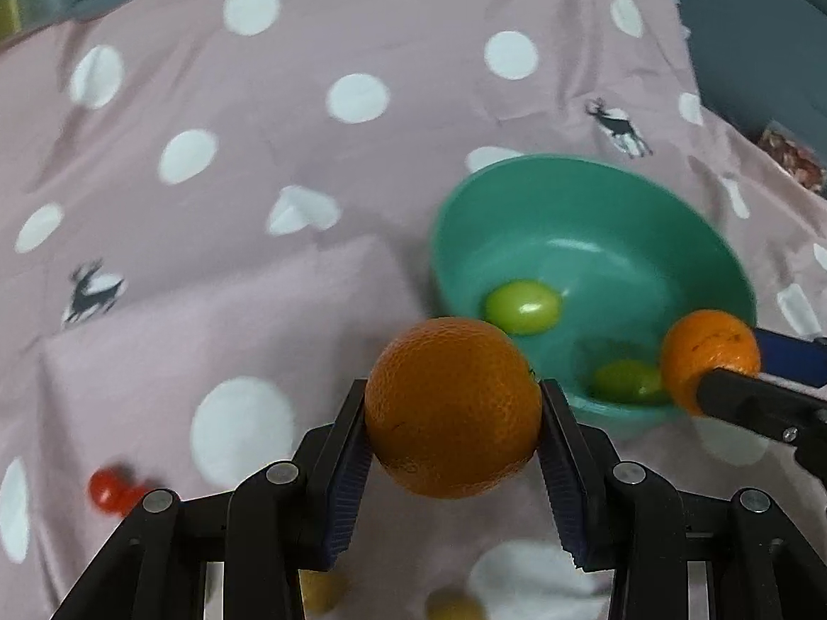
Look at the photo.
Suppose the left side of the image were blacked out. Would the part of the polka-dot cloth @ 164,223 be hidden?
yes

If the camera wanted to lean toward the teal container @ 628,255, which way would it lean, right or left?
right

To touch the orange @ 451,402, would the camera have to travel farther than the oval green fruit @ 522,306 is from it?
no

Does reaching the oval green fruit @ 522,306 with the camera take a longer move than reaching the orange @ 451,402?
yes

